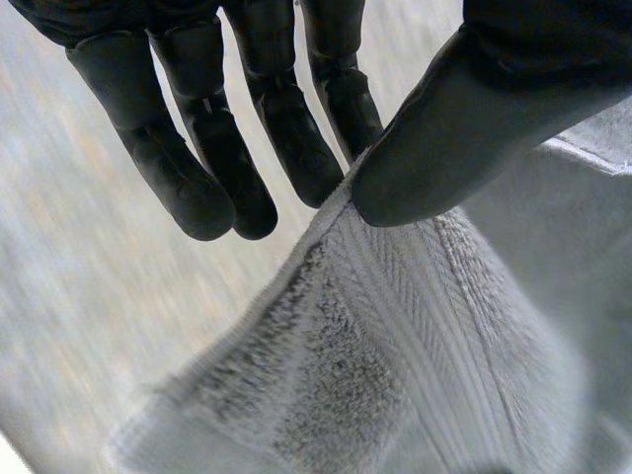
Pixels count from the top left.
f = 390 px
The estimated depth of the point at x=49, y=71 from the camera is 47.6 cm.
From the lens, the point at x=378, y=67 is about 57.8 cm away.
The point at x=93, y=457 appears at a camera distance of 52.5 cm.
